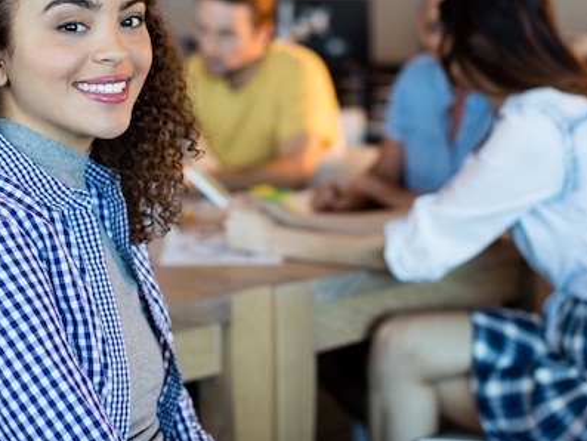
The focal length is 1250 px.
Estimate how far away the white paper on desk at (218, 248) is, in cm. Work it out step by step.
Edge pixels: (158, 257), (282, 257)
Actual size ~ 23.6 cm
Size in pixels = 282 - 158 = 124 px
Distance from the camera = focal length * actual size / size in pixels = 1250 * 23.6 / 124 = 237.9 cm
